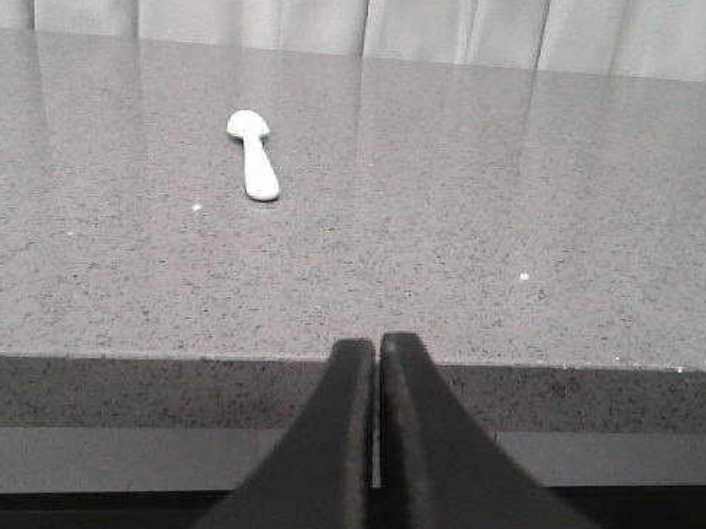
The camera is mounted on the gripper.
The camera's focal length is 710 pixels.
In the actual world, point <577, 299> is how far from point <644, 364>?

5.9 cm

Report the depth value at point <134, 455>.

34.8 cm

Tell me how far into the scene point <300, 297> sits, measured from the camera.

36.7 cm

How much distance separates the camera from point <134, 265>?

38.2 cm

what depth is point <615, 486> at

39.1 cm

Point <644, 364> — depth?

34.1 cm

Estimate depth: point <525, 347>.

34.5 cm

